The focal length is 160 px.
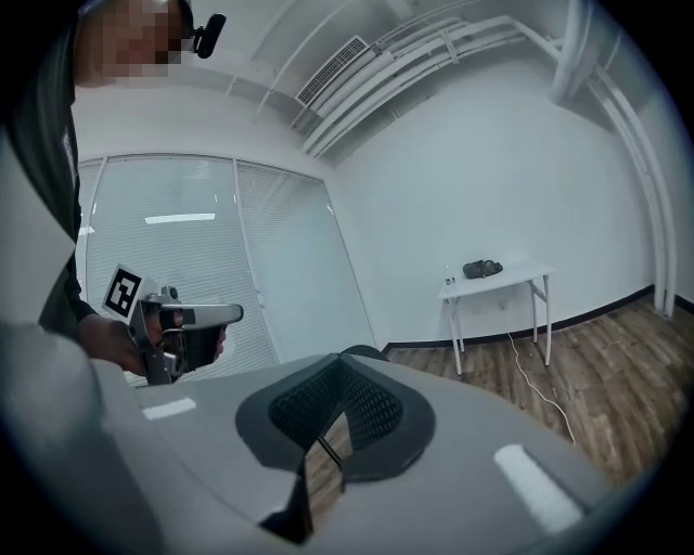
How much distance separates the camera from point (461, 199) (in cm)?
124.4

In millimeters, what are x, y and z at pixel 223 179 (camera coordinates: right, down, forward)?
(-996, -800, 1061)

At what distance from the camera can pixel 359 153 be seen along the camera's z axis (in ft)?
5.914

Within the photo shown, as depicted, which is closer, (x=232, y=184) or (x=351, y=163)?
(x=232, y=184)

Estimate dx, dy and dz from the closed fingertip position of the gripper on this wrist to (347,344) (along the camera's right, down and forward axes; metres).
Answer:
(0.048, 0.643, 1.459)

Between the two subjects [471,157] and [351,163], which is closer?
[471,157]

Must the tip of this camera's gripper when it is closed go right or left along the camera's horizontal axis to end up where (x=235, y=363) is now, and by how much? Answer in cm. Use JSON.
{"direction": "left", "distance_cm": 68.8}

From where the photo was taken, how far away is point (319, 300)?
1468mm

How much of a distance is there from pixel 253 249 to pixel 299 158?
1.372 metres

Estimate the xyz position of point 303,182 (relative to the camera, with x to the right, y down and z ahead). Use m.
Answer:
(-0.465, -1.067, 1.701)

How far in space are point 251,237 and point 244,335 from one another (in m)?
0.727

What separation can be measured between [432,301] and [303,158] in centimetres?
229.2

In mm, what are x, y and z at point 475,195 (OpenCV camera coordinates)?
(1197, -723, 1151)

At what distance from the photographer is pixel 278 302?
119.1 centimetres

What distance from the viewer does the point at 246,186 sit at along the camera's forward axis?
3.954ft

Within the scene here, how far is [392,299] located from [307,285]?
3.500 feet

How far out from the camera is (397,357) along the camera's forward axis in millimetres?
1771

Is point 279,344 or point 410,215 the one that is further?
point 410,215

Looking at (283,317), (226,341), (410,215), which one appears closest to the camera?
(226,341)

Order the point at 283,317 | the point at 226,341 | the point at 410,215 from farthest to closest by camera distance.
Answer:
the point at 410,215, the point at 283,317, the point at 226,341

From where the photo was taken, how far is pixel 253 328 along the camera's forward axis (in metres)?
1.009

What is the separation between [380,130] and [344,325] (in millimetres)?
2299

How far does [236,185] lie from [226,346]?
124.8cm

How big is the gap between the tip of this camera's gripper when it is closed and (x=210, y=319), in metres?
0.171

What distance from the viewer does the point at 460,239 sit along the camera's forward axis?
4.370 feet

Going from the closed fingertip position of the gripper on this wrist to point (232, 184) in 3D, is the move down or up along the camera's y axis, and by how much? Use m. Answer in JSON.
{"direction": "up", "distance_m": 0.814}

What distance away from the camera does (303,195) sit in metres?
1.660
